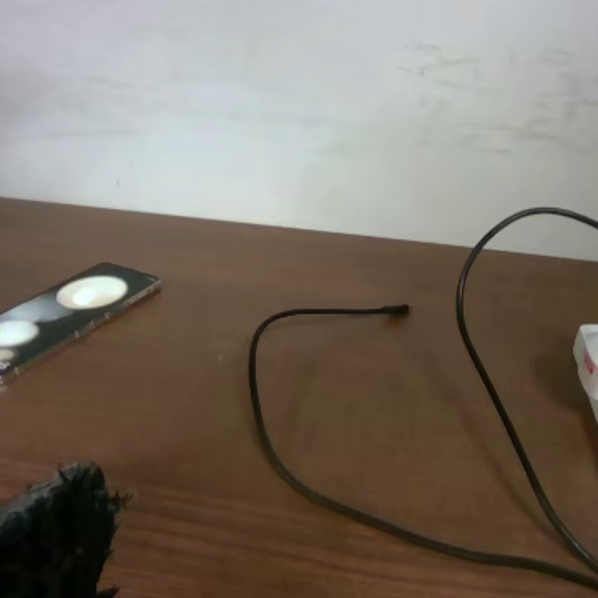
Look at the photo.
<question>Left or right of the gripper: the phone seen at (0, 346)?</question>
<answer>left</answer>
